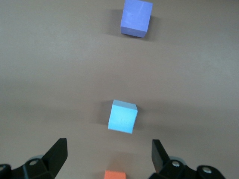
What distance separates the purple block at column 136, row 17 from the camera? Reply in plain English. The purple block at column 136, row 17 sits about 31.4 cm away.
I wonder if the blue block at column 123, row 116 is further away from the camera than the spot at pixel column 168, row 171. Yes.
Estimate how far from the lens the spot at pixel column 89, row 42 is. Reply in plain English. Its depth is about 37.8 cm.
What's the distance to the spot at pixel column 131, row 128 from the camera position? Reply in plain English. About 34.4 cm from the camera.
